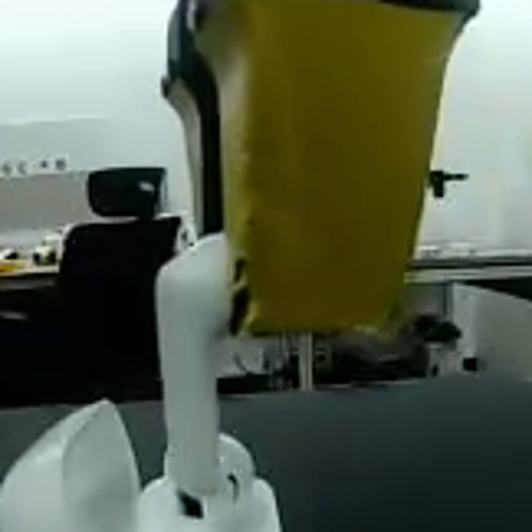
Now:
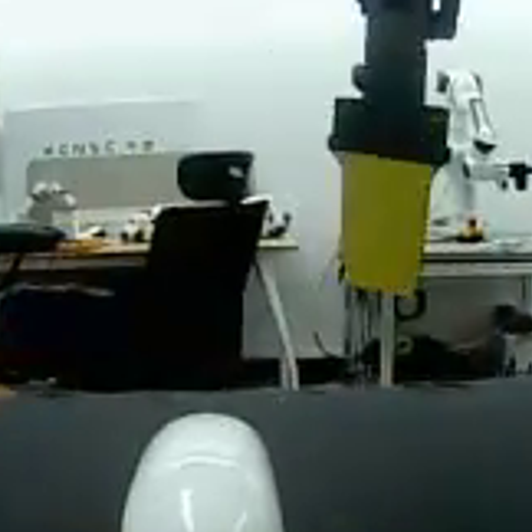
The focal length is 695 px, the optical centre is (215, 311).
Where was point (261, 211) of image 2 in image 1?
[174, 227]
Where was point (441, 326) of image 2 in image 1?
[362, 340]
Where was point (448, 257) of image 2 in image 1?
hidden
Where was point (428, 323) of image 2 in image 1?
[349, 337]
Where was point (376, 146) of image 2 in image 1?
moved
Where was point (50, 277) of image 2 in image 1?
out of view
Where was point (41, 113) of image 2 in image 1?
out of view
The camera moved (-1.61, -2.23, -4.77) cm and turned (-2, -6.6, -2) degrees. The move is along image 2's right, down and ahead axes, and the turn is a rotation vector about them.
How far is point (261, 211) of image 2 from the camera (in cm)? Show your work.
Same point in image 1: (174, 227)
Lens distortion: small
Without the rotation = (174, 227) rotated by (2, 6.6, 2) degrees = (258, 202)
Shift in y = 202 - 211 = -9 px, too small to triangulate
Estimated depth ≈ 223.5 cm
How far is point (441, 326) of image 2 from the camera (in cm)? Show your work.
Same point in image 1: (362, 340)
Lens distortion: too large to triangulate
Estimated depth ≈ 314.7 cm
